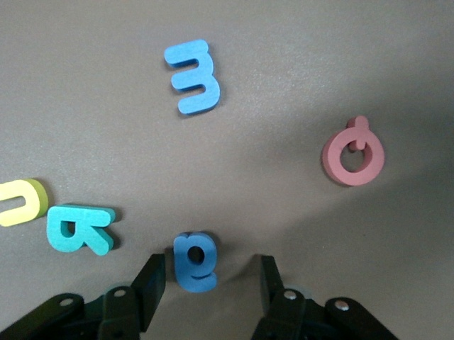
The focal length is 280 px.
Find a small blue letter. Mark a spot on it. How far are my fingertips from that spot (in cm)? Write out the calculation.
Where the fingertips would meet: at (211, 276), depth ≈ 16.4 cm
Small blue letter: at (196, 276), depth ≈ 15.6 cm
Ahead = object depth - fingertip depth = 15.6 - 16.4 = -0.8 cm
Right of the fingertips ≈ -0.8 cm
Down from the fingertips ≈ -0.3 cm
Straight-line distance = √(ahead² + right² + down²) = √((-0.8)² + (-0.8)² + (-0.3)²) = 1.2 cm
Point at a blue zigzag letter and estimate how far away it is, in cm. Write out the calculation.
Location: (191, 52)
Opposite edges: (184, 43), (202, 111)
Size in the image = √((202 - 184)² + (111 - 43)²) = 70 px
True size ≈ 3.7 cm
Distance from the camera = focal length · true size / size in the image = 280 · 3.7 / 70 = 14.8 cm
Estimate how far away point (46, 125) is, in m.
0.152
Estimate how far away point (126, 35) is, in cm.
15.0
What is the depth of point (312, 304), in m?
0.116
